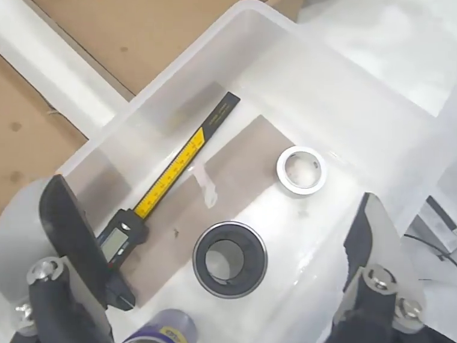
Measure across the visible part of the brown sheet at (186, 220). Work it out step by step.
Physical span ≈ 20.7 cm
Endpoints: (126, 277), (281, 132)
Span in the image = √((281 − 126)² + (277 − 132)²) = 212 px
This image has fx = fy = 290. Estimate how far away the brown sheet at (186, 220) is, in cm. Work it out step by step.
Depth = focal length × physical span ÷ span in the image = 290 × 20.7 ÷ 212 = 28.3 cm
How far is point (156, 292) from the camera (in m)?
0.255
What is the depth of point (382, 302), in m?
0.078
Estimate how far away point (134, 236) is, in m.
0.252
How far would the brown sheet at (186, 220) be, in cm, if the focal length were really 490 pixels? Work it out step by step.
Depth = focal length × physical span ÷ span in the image = 490 × 20.7 ÷ 212 = 47.8 cm
